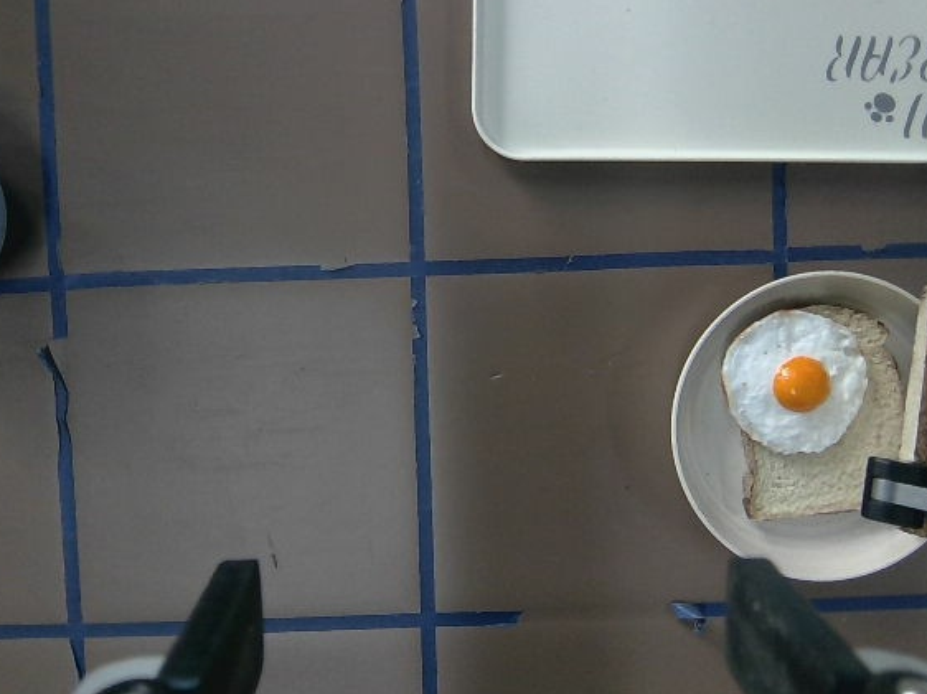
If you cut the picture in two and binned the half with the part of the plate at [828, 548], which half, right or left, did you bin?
right
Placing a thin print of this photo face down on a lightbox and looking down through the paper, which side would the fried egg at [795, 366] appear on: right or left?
left
